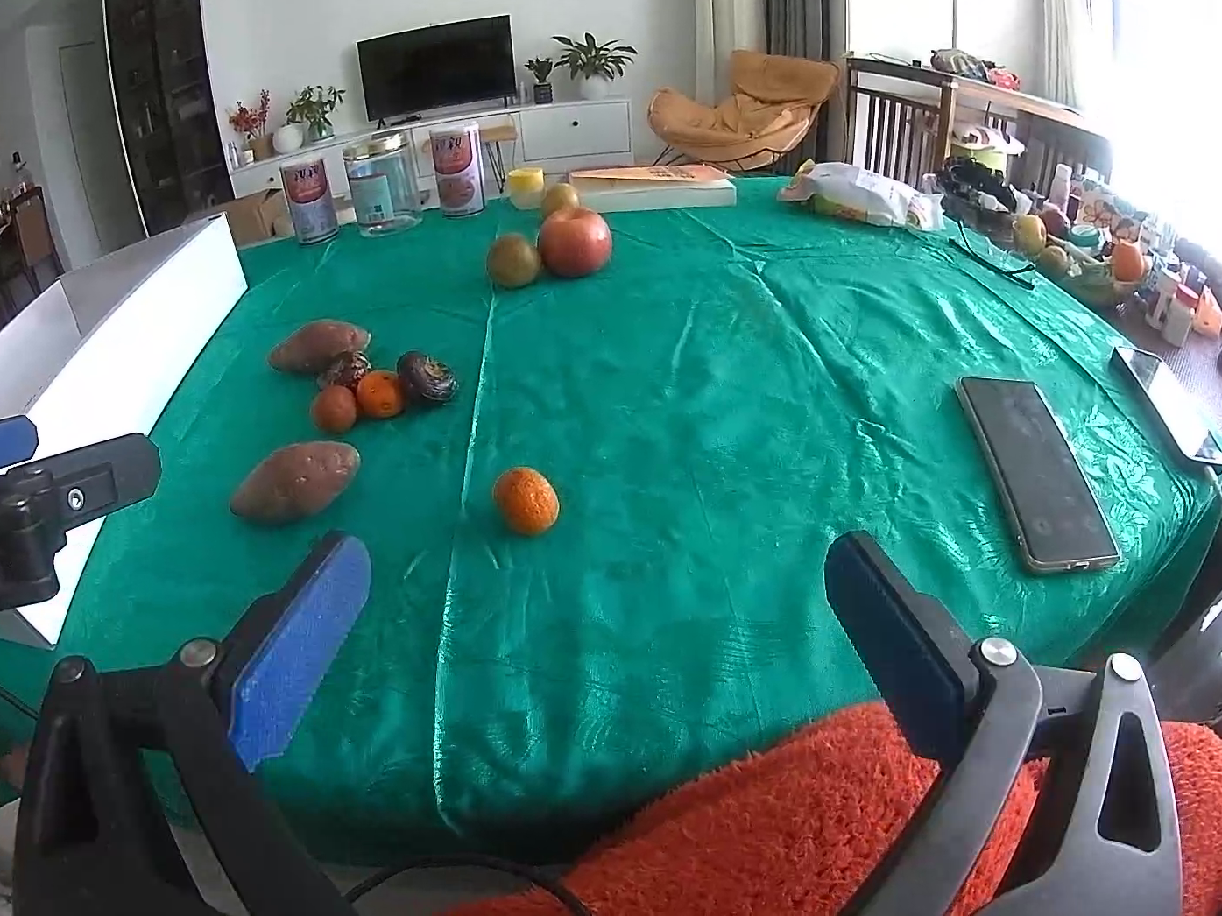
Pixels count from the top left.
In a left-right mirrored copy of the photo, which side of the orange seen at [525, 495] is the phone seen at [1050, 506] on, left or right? Left.
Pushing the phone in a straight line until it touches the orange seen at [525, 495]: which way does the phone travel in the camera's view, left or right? Left.
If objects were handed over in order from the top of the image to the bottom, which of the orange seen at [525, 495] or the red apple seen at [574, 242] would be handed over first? The red apple.
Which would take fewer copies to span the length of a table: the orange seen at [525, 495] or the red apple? The red apple.
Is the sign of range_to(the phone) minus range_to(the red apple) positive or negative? Negative.
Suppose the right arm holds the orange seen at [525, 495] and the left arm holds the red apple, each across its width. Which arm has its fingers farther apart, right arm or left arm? Left arm.
